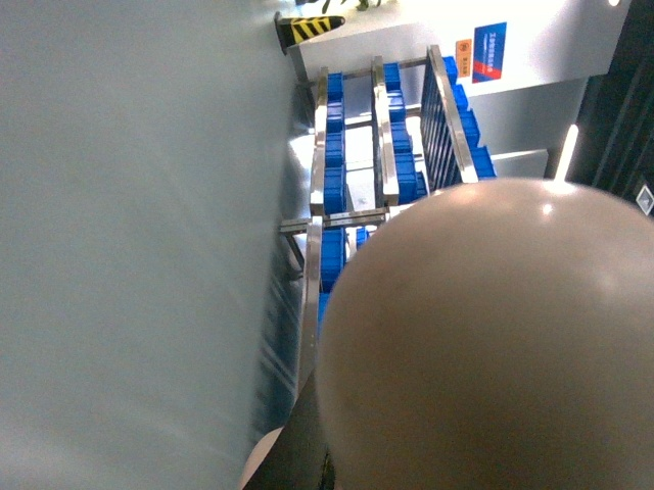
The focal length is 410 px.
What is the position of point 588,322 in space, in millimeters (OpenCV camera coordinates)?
(40, 11, 66)

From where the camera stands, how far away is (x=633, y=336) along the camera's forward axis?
0.064 m

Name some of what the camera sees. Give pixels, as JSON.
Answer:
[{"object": "steel rack", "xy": [384, 153]}]

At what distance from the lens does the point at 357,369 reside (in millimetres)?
77

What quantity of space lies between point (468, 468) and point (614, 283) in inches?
1.52

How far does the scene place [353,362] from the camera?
78 mm

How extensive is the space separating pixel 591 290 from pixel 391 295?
0.109ft

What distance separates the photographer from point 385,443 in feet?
0.236

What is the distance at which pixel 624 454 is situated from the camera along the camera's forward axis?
2.41 inches

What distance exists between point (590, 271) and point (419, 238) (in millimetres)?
30

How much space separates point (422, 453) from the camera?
0.224 feet

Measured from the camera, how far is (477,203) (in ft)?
0.270

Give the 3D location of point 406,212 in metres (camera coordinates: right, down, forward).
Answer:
(0.015, -0.009, 0.092)

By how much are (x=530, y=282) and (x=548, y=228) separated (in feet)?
0.039

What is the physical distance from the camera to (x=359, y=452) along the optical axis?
0.075m
